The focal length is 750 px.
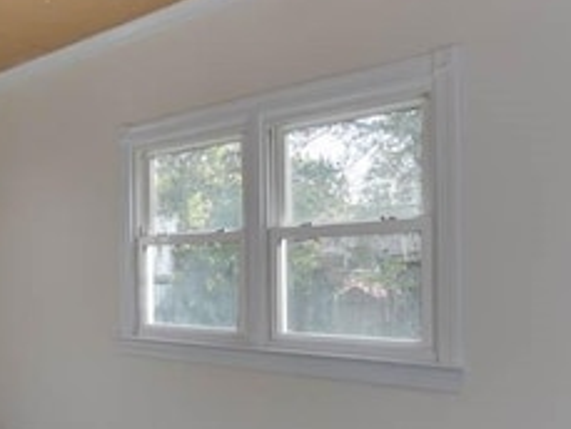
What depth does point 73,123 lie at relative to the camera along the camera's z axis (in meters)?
4.71

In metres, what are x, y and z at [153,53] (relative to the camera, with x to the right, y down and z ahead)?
(-0.78, -0.92, 4.28)

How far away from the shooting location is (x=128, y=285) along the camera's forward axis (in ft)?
14.1

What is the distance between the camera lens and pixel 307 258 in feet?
11.8

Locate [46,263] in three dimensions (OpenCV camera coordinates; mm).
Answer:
(-1624, 328, 4840)

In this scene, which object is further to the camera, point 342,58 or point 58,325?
point 58,325

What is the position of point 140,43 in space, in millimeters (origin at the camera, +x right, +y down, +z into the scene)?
(-863, -996, 4352)

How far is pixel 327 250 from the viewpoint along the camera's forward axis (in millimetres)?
3523

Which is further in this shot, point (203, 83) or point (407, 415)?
point (203, 83)

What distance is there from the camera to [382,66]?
3340 millimetres

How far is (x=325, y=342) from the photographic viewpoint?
3.47 m

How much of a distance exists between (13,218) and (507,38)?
11.5ft

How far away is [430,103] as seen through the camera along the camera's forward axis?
3228mm

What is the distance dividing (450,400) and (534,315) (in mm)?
465

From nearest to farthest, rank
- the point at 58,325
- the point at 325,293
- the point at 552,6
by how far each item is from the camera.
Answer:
the point at 552,6
the point at 325,293
the point at 58,325

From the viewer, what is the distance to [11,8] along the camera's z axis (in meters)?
3.96

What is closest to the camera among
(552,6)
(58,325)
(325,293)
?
(552,6)

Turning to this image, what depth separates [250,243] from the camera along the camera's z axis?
377 centimetres

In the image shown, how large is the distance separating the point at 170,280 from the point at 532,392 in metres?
2.03

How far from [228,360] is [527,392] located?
1455 mm

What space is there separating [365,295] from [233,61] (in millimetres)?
1391

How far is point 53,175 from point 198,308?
1.52 m
